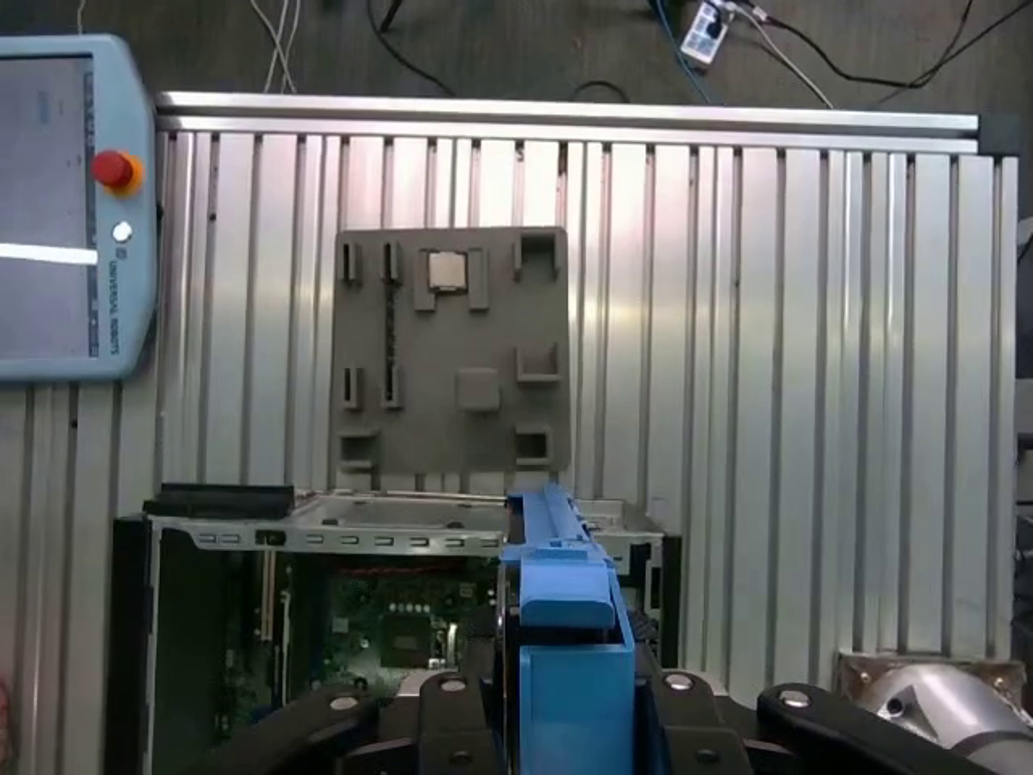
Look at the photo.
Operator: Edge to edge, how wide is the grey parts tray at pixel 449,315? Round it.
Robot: 0.21 m.
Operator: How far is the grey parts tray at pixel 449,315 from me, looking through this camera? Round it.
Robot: 0.57 m.
